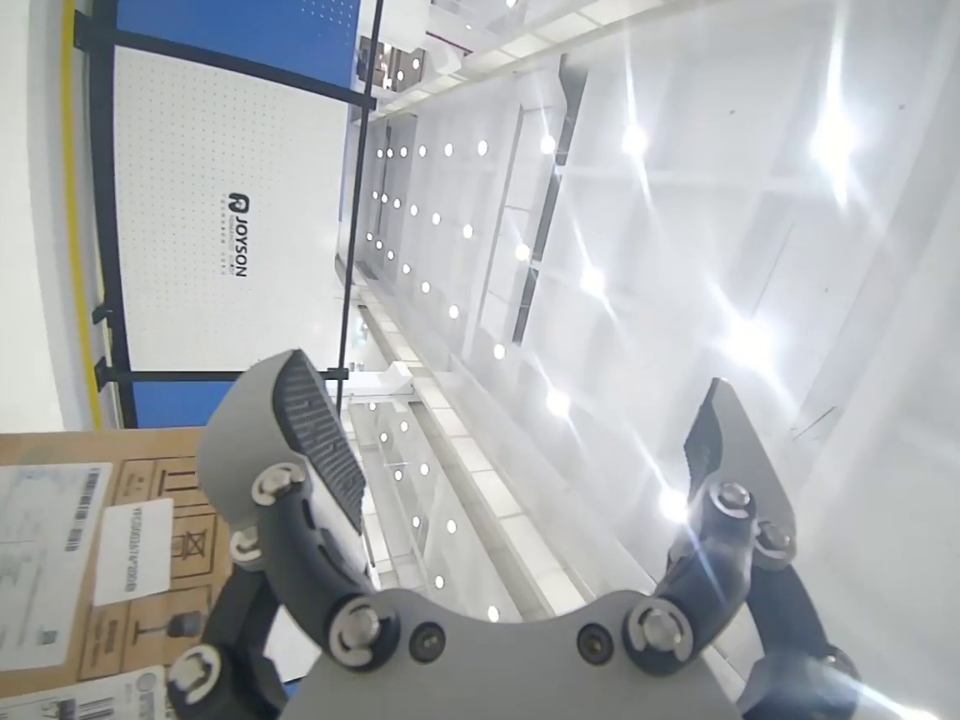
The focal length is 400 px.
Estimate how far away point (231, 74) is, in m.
1.640
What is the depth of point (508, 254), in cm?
672.6
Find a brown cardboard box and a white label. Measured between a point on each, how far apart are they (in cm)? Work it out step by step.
Brown cardboard box: at (114, 638), depth ≈ 15.1 cm
White label: at (137, 532), depth ≈ 18.3 cm
Gap in the image plane ≈ 3.7 cm
Depth gap = 18.3 − 15.1 = 3.2 cm
Straight-line distance = √(gap in the image plane² + depth gap²) = √(3.7² + 3.2²) = 4.9 cm
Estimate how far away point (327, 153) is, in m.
1.935
